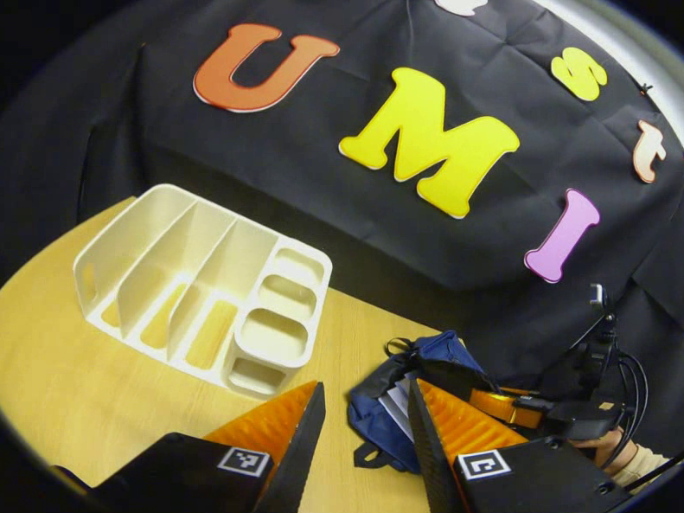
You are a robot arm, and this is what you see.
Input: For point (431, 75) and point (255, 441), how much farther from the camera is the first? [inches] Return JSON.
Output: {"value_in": 13.6}
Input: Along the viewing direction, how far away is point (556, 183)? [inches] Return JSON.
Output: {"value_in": 19.5}
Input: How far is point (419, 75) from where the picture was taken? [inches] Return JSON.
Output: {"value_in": 16.7}
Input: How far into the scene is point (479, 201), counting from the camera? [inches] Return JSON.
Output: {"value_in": 21.2}
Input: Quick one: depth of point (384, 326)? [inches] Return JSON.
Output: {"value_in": 26.6}
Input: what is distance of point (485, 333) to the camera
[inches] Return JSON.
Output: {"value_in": 28.5}
